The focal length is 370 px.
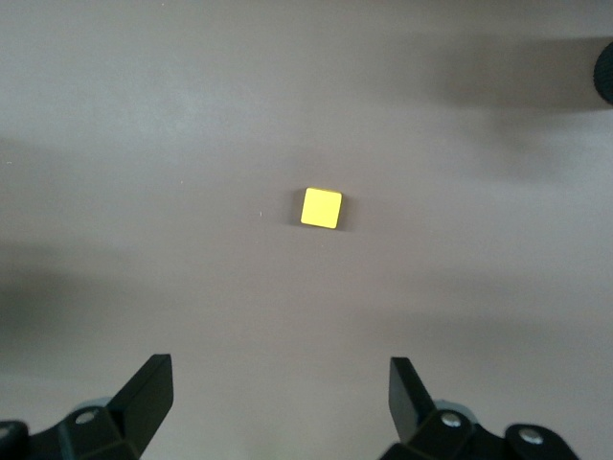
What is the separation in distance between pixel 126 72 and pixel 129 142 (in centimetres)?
10.2

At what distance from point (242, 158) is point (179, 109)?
119 mm

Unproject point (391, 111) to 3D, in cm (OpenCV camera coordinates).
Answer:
(11.9, -17.3, 53.5)

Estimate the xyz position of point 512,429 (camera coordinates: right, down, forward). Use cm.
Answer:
(5.5, 5.3, 9.8)

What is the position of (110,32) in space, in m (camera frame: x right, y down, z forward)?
(-0.293, -0.294, 0.542)

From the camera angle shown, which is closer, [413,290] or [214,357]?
[413,290]

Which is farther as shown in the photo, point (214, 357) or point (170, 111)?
point (214, 357)

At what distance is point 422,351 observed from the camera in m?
0.586

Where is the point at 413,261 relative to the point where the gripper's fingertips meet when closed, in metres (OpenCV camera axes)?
(0.170, -0.014, 0.402)

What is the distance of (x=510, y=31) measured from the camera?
20.03 inches

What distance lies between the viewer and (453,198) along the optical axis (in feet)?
1.798

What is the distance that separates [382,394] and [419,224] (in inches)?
11.14

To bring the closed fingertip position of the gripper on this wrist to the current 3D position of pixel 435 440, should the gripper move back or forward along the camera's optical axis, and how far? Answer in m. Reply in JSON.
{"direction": "back", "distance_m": 0.067}

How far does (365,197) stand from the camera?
0.556 m

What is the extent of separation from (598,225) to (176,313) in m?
0.660

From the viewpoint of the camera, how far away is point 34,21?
0.546m

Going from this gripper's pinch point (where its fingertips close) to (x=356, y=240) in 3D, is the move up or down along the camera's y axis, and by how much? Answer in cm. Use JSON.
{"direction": "up", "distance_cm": 4.7}

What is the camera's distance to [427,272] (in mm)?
567

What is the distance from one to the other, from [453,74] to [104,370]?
0.727 m

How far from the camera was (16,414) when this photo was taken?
2.132 feet

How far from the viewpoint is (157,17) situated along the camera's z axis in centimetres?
53.5

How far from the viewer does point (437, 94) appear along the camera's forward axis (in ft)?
1.731

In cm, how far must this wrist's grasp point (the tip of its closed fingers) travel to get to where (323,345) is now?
45.0

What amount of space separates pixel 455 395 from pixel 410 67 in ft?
1.675
